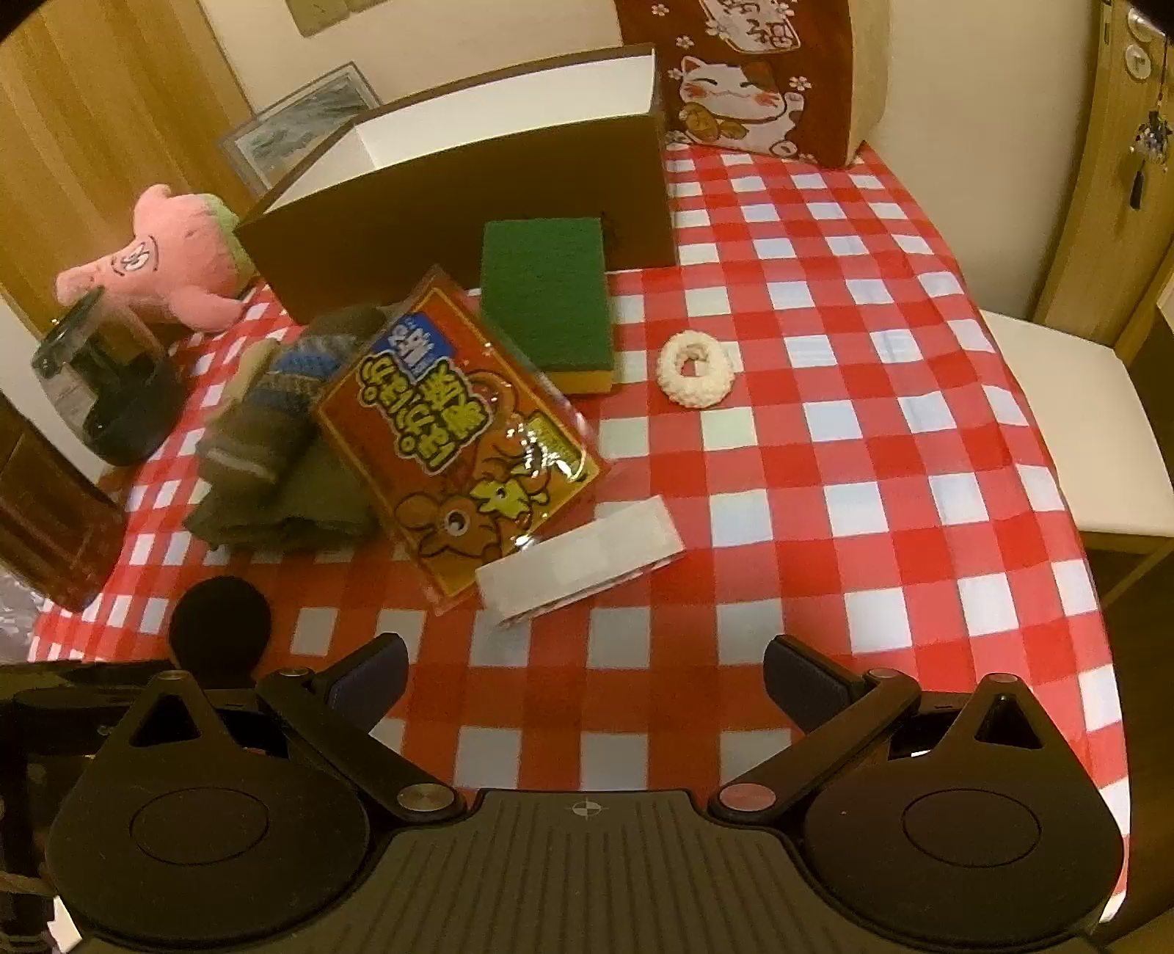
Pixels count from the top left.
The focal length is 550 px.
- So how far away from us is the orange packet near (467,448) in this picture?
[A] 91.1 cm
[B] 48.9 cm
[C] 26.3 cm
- C
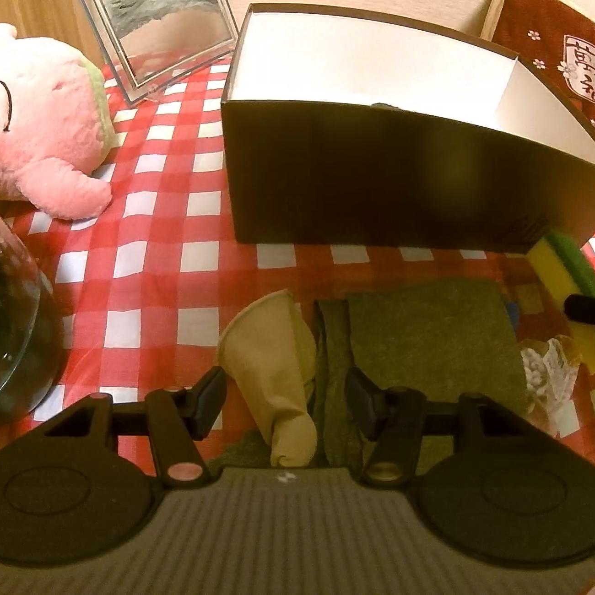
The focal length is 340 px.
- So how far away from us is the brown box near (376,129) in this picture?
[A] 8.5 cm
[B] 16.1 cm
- B
